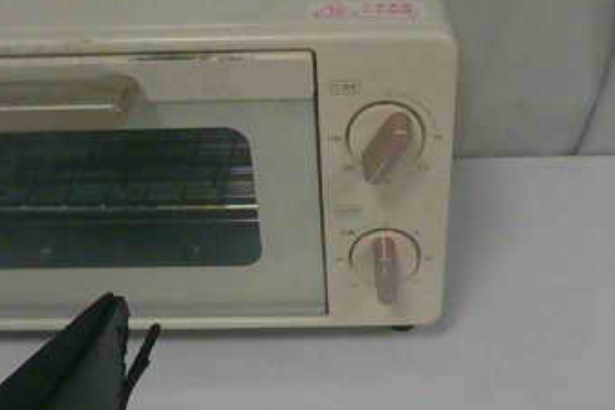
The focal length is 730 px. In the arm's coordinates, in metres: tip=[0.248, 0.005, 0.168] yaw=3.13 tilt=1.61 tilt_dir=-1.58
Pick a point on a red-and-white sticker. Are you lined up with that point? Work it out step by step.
Red-and-white sticker: pixel (366, 13)
Where the gripper would land, going straight down: below the picture
Gap right in the picture ≈ 0.005 m
Gap up in the picture ≈ 0.246 m
Picture right, in the arm's axes = (cos(yaw), sin(yaw)) = (cos(3.13), sin(3.13)) = (-1.000, 0.012)
Picture up, in the arm's axes = (-sin(yaw), cos(yaw)) = (-0.012, -1.000)
Move = gap right · picture right + gap up · picture up = 0.005 · (-1.000, 0.012) + 0.246 · (-0.012, -1.000) = (-0.008, -0.246) m
Target = tip + move = (0.248, 0.005) + (-0.008, -0.246) = (0.240, -0.241) m
Distance to move = √((-0.008)² + (-0.246)²) = 0.246 m
Lined up (within 0.02 m)? 0.246 ≥ 0.02, so no
